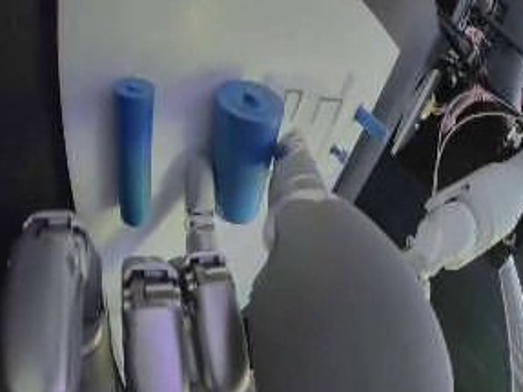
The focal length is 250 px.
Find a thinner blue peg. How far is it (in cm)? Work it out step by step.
Position in the image: (135, 148)
Opposite edges: (133, 79), (133, 226)
Span in pixels = 226 - 79 = 147 px
Real span ≈ 4.9 cm
Depth = focal length · real span / span in pixels = 250 · 4.9 / 147 = 8.3 cm
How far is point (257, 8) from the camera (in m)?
0.10
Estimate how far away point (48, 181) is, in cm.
7.5
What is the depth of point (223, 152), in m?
0.12
